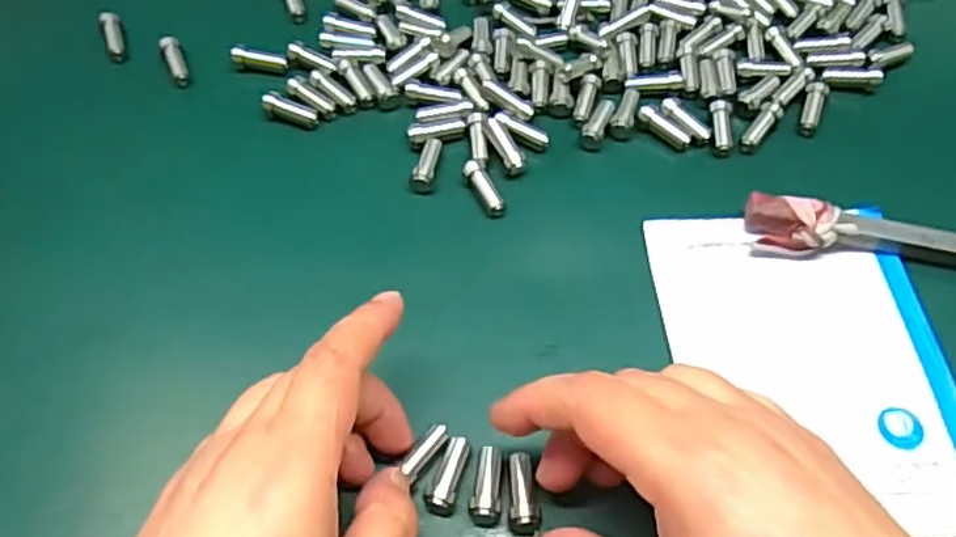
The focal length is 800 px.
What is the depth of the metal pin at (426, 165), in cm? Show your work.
Opposite edges: (432, 138), (419, 193)
Real size ≈ 2.6 cm
Apparent size = √((432 - 419)² + (193 - 138)²) = 57 px
Distance = focal length × real size / apparent size = 800 × 2.6 / 57 = 36.5 cm
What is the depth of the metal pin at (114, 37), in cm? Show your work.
Opposite edges: (106, 11), (121, 62)
Real size ≈ 2.7 cm
Apparent size = √((121 - 106)² + (62 - 11)²) = 53 px
Distance = focal length × real size / apparent size = 800 × 2.7 / 53 = 40.8 cm
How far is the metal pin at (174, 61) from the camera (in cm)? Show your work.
Opposite edges: (166, 36), (184, 87)
Real size ≈ 2.7 cm
Apparent size = √((184 - 166)² + (87 - 36)²) = 54 px
Distance = focal length × real size / apparent size = 800 × 2.7 / 54 = 40.0 cm
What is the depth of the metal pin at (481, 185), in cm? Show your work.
Opposite edges: (466, 161), (502, 215)
Real size ≈ 2.9 cm
Apparent size = √((502 - 466)² + (215 - 161)²) = 65 px
Distance = focal length × real size / apparent size = 800 × 2.9 / 65 = 35.7 cm
